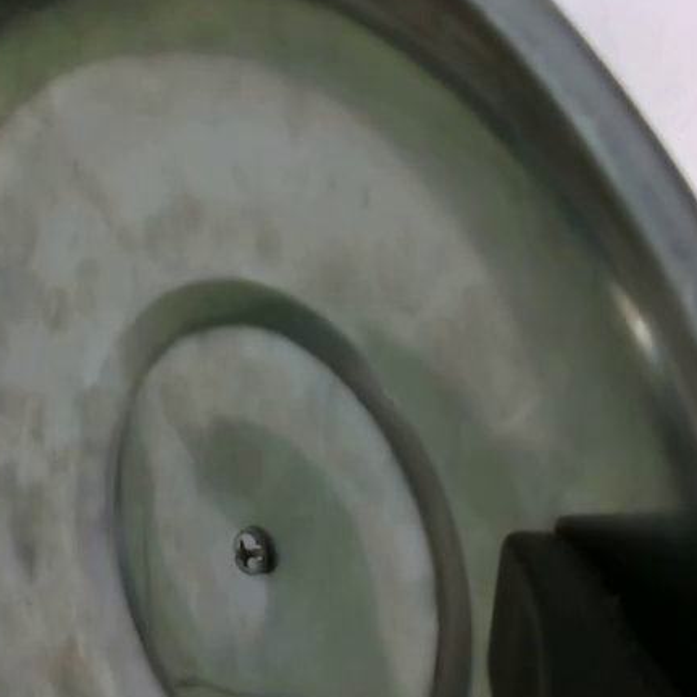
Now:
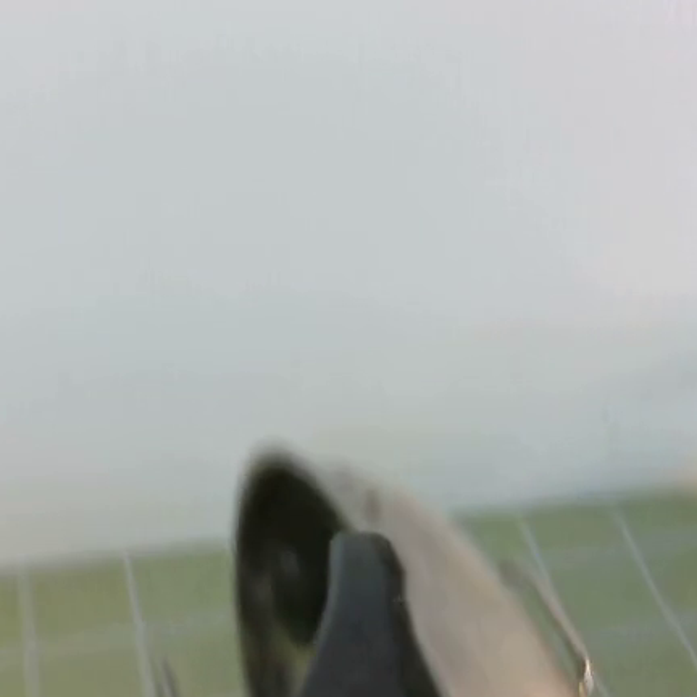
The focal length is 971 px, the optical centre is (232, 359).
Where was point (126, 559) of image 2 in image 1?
out of view
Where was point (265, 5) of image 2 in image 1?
out of view
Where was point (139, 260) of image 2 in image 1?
out of view
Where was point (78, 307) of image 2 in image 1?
out of view
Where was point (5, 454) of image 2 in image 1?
out of view
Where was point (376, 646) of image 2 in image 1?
on the gripper
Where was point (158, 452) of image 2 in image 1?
out of view
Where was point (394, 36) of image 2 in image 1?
out of view
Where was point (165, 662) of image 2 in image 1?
out of view
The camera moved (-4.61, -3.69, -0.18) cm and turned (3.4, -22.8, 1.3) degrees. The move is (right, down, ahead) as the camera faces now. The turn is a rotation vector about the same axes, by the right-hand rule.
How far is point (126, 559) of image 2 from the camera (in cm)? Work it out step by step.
Match in image 1: out of view, so can't triangulate
Estimated depth ≈ 55.2 cm
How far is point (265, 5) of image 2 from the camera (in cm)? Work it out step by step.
Match in image 1: out of view, so can't triangulate
Estimated depth ≈ 31.5 cm
